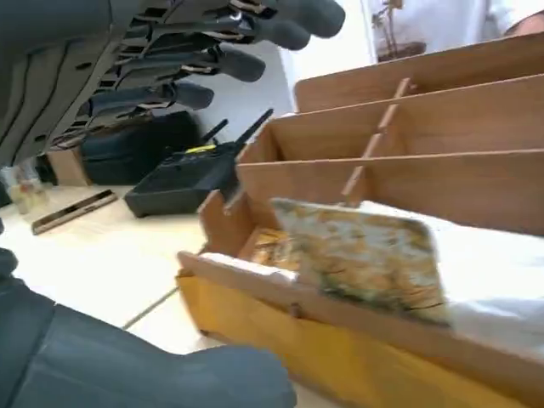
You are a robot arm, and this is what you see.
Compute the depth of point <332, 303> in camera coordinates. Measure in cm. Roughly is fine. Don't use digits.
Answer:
Fifteen centimetres
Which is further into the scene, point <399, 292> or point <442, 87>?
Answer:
Point <442, 87>
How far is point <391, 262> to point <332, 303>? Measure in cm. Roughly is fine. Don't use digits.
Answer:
Four centimetres
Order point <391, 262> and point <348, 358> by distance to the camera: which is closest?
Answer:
Point <391, 262>
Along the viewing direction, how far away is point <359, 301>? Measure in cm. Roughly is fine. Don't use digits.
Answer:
Fourteen centimetres
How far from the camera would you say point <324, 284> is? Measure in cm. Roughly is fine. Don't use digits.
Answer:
Fifteen centimetres
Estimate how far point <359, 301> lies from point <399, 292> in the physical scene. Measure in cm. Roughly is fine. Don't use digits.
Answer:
Two centimetres
